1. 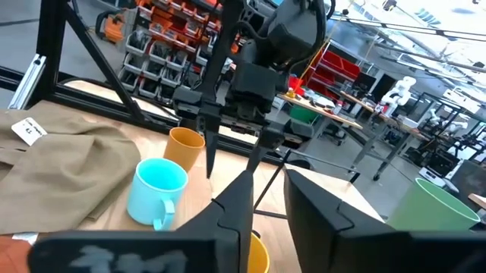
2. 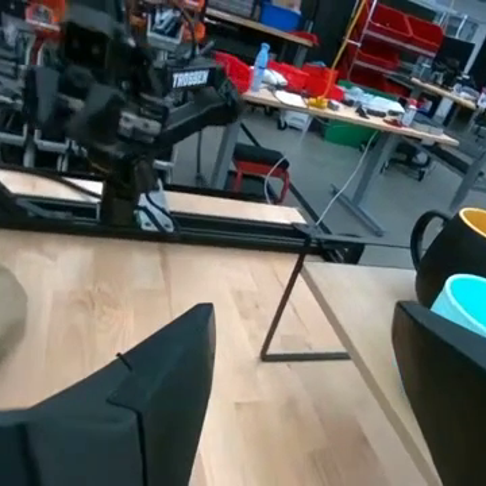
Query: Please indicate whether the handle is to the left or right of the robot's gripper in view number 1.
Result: Left.
